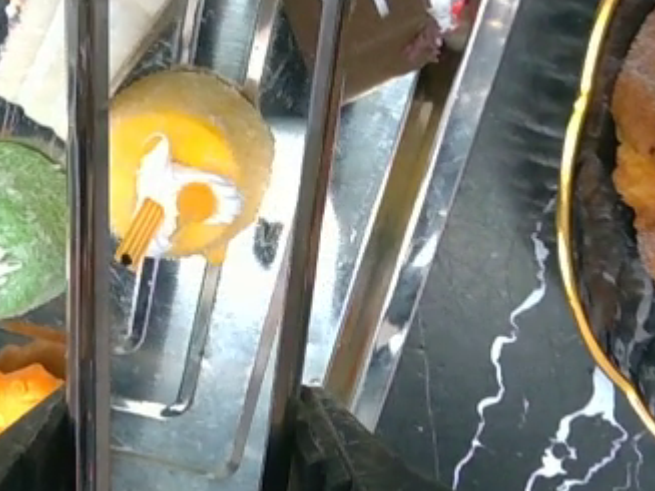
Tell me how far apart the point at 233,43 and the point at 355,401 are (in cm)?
12.2

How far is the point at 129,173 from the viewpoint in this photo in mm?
213

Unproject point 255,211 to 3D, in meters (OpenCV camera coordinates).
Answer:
(-0.022, -0.010, 0.234)

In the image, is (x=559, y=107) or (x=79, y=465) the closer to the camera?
(x=79, y=465)

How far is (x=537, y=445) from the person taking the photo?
0.285 meters

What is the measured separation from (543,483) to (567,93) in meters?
0.140

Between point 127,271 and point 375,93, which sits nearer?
point 375,93

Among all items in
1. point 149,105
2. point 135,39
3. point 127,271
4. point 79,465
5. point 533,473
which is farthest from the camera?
point 533,473

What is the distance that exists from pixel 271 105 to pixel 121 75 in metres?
0.049

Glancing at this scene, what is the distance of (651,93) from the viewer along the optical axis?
220mm

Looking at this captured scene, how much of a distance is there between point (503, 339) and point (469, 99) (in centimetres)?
8.3

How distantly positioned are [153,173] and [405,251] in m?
0.085

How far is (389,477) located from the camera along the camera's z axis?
0.095 m

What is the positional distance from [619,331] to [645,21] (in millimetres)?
98

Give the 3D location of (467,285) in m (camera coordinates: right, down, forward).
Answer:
(0.044, 0.013, 0.262)

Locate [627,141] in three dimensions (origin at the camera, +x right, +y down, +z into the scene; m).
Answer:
(0.081, -0.028, 0.229)

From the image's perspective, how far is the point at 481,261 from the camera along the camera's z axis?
0.849 ft

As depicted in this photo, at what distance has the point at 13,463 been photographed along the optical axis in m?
0.092

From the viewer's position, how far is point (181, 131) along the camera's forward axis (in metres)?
0.210

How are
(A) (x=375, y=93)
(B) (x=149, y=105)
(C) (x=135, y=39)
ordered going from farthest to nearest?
(A) (x=375, y=93)
(B) (x=149, y=105)
(C) (x=135, y=39)

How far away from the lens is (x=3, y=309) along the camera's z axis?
0.746ft

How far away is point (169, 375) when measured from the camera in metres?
0.272
